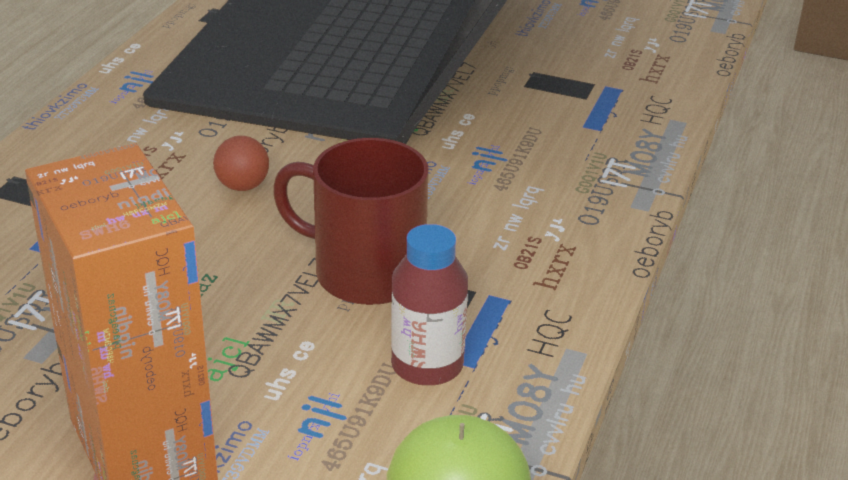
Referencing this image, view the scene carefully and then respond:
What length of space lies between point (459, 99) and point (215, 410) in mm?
428

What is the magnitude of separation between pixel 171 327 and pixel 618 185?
45.9 centimetres

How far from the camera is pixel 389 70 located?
115.8 cm

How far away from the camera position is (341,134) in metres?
1.081

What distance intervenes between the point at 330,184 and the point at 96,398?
0.282 meters

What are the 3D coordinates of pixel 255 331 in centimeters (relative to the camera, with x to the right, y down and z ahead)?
(-11.3, 6.1, 88.2)

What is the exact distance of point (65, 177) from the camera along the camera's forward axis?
0.696m

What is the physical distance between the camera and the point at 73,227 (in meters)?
0.659

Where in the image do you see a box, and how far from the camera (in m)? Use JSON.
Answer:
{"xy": [126, 315], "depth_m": 0.673}

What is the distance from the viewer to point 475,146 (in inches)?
42.55

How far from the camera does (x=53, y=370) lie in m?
0.846

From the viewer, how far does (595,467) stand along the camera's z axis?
1.705 metres

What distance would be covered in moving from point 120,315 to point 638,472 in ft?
3.763

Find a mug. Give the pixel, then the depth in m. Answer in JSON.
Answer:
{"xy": [359, 224], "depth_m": 0.869}

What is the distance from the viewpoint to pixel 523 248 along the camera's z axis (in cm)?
96.6

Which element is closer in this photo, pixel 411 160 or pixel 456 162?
pixel 411 160

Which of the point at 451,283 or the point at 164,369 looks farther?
the point at 451,283

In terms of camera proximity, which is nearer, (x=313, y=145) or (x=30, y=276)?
(x=30, y=276)

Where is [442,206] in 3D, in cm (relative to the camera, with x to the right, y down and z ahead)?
(1.4, -2.6, 100.8)
